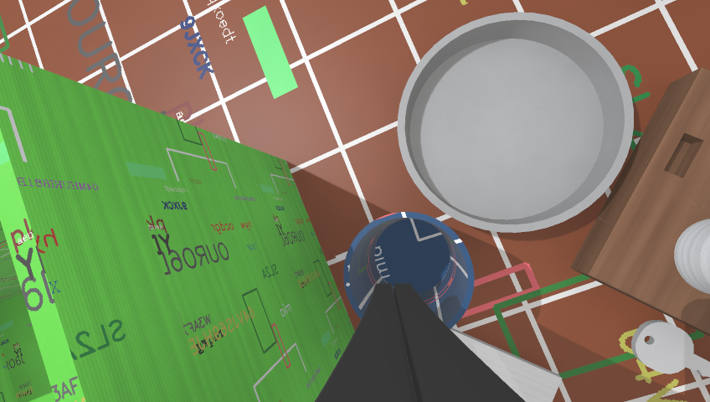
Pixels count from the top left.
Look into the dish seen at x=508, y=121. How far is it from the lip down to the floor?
1.4 centimeters

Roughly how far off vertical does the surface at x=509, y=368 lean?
90 deg

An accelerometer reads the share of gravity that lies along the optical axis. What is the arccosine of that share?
11 deg

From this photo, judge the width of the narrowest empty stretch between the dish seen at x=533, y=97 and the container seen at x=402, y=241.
0.5 centimeters

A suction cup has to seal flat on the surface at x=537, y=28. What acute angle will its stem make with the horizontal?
7 deg

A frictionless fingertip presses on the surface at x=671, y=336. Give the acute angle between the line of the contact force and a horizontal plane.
90 deg

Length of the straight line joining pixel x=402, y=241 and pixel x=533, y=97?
9.6 centimeters

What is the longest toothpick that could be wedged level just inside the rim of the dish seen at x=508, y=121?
9.5 centimeters

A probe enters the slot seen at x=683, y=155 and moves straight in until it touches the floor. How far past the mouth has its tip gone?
0.7 centimeters

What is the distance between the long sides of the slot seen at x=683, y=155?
0.8 centimeters

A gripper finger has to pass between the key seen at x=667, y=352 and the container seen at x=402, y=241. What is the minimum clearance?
8.8 centimeters

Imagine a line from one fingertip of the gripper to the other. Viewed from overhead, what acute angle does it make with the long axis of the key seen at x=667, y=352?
27 deg

